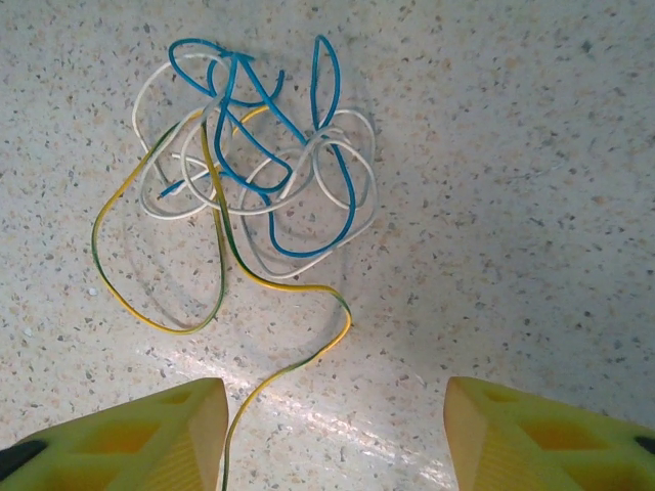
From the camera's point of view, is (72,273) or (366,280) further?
(72,273)

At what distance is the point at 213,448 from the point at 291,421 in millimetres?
86

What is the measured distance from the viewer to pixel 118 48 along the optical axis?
19.1 centimetres

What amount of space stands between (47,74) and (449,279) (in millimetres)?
216

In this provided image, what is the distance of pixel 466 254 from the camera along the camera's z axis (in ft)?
0.508

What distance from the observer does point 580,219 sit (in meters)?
0.147

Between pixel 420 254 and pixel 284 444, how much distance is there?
0.316 feet

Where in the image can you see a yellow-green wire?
(144, 318)

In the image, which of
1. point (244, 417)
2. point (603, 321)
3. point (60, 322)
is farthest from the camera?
point (60, 322)

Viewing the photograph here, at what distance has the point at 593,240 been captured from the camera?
14.6cm

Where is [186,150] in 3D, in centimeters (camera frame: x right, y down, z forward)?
(-6.3, -4.4, 17.8)

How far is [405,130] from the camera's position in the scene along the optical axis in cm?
16.2

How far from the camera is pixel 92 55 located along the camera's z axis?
0.634 feet

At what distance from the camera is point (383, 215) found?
162 millimetres

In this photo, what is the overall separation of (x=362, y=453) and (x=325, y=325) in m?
0.053

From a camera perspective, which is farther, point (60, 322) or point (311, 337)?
point (60, 322)

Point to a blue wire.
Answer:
(299,134)

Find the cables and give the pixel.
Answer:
[257, 174]

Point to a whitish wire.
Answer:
[169, 188]

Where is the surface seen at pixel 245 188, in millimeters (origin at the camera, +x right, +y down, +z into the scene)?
(-36, -26, 172)

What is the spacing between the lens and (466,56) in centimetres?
15.8
